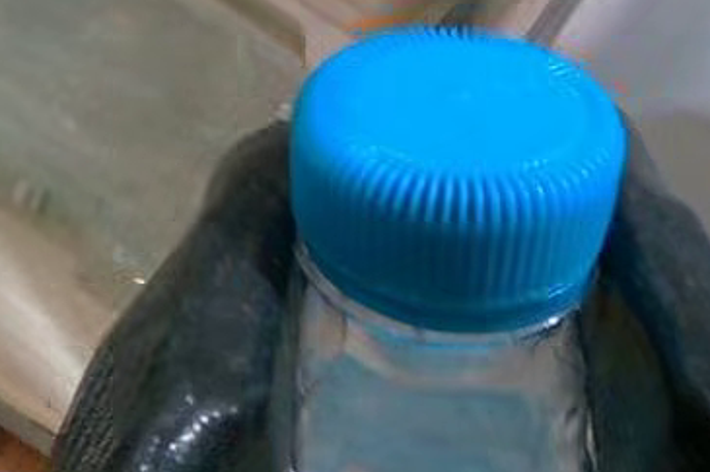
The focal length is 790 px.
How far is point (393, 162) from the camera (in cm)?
6.3
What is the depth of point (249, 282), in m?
0.06
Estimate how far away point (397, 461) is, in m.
0.08
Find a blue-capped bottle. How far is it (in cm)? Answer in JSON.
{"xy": [460, 156], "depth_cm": 6.4}
